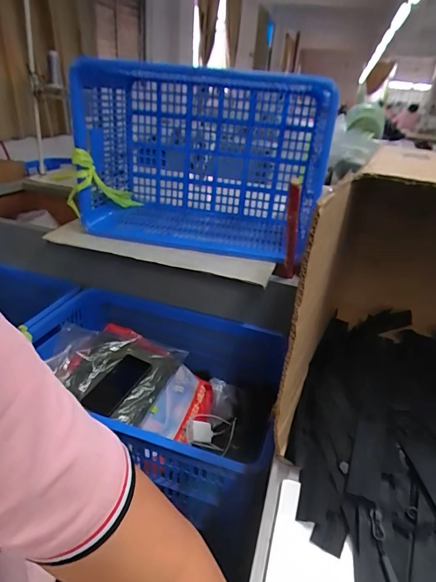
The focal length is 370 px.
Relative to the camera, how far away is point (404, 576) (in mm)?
336

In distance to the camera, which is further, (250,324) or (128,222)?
(128,222)

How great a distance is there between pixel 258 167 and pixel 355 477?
3.054 ft

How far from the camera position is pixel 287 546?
366 millimetres

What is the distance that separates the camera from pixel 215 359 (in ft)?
3.324

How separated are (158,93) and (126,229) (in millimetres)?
409

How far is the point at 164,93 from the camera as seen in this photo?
3.605ft

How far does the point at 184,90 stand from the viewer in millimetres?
1085

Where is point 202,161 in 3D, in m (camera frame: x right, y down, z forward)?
(-0.050, -0.410, 1.183)

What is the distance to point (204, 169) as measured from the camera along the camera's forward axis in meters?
1.202

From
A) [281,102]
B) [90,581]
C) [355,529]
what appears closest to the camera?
[90,581]

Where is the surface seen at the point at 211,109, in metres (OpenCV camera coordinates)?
(-0.019, -0.546, 1.130)

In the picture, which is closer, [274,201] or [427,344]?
[427,344]

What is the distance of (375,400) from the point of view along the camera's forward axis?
50.6cm

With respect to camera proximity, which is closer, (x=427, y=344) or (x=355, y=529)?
(x=355, y=529)

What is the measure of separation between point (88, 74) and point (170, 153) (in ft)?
1.107

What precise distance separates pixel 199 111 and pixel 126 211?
36.9cm

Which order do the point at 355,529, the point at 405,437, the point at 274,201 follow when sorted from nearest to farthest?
the point at 355,529
the point at 405,437
the point at 274,201

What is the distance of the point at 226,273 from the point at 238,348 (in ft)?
0.746

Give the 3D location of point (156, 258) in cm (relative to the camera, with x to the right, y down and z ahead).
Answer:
(-14.8, -7.8, 90.9)

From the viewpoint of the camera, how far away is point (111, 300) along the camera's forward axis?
1042 millimetres

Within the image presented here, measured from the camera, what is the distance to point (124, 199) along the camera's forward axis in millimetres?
1149

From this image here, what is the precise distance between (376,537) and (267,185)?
1.004m
